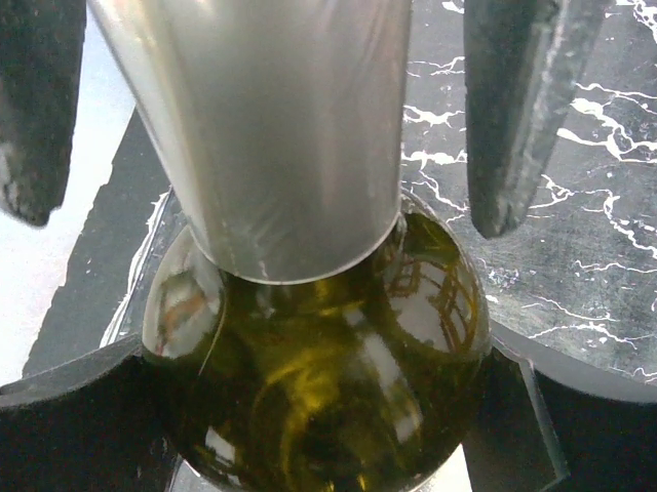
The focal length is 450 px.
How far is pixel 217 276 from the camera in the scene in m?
0.08

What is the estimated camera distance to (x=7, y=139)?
0.07m

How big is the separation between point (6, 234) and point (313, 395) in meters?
0.35

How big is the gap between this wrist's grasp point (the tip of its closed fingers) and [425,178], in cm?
18.9

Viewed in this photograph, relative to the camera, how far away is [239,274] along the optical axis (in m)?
0.07

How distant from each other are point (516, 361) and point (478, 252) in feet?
0.69

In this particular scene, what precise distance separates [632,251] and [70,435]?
0.32 meters

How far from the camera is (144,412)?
9.4 cm

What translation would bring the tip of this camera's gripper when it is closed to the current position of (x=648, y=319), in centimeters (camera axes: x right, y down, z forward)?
(19.5, 2.4, 11.7)

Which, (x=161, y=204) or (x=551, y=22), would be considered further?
(x=161, y=204)

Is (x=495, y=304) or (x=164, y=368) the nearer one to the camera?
(x=164, y=368)

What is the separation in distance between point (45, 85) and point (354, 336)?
7.2cm

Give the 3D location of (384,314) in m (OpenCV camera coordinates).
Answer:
(0.010, 0.012, 0.077)

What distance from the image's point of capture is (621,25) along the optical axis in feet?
1.09

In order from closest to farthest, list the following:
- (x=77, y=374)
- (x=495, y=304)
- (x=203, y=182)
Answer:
(x=203, y=182)
(x=77, y=374)
(x=495, y=304)

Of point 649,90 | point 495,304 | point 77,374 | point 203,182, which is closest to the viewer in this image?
point 203,182

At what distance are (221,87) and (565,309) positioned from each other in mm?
281

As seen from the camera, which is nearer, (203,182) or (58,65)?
(203,182)

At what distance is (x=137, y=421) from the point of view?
0.09m

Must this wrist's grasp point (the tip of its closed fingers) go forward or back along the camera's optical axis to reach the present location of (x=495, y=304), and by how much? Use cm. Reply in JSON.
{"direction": "forward", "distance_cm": 13.0}

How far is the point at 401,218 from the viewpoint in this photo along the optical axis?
85 mm

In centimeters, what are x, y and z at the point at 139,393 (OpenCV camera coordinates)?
(-3.9, 3.1, 9.2)

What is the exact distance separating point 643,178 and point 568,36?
11.31 inches

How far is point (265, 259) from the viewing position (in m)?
0.07

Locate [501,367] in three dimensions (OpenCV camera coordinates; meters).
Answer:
(0.037, 0.026, 0.095)

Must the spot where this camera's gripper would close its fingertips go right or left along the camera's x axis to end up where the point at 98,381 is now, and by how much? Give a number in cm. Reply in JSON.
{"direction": "left", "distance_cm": 4.0}

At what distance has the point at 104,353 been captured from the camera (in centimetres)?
9.6
